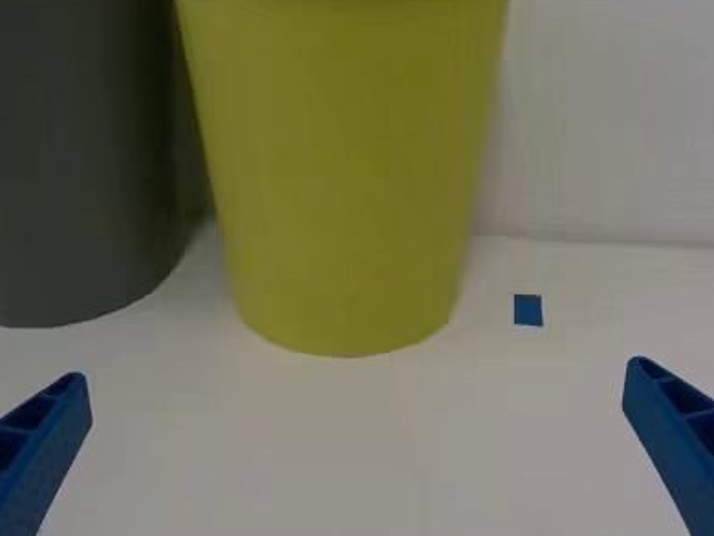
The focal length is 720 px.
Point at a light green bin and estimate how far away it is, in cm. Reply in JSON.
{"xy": [346, 139], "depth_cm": 37.1}
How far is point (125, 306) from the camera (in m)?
0.49
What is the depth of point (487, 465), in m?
0.36
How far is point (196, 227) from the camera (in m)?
0.60
